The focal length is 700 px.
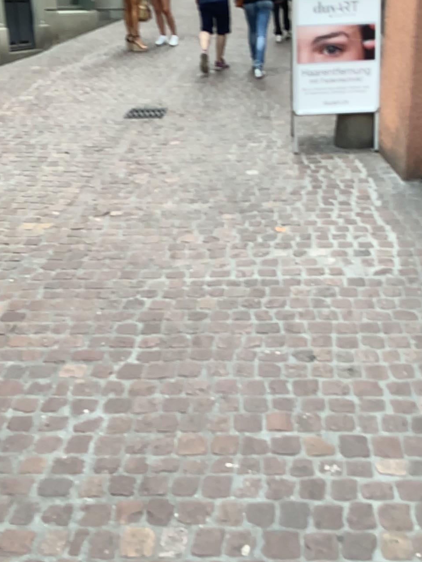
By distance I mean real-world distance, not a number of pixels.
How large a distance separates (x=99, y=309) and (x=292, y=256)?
102 centimetres

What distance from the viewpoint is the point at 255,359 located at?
2765 millimetres

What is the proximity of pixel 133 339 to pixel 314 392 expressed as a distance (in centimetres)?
81

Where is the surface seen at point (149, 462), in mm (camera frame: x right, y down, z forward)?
(-197, 579, 2281)

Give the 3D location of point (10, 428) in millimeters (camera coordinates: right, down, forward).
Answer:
(-690, 508, 2446)

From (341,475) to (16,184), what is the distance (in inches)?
133

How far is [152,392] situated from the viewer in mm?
2603

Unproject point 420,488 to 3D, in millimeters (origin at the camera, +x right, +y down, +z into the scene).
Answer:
(626, 618, 2113)

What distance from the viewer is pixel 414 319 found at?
9.69ft

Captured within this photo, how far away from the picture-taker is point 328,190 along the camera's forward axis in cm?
438

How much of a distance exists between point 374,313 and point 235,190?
172 cm

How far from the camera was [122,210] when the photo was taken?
428 centimetres

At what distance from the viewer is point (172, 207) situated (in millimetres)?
4288

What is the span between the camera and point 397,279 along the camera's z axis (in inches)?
129

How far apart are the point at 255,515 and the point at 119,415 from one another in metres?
0.66

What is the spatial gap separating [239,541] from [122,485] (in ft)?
1.39

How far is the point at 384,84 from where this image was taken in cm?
462

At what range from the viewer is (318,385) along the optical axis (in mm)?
2590
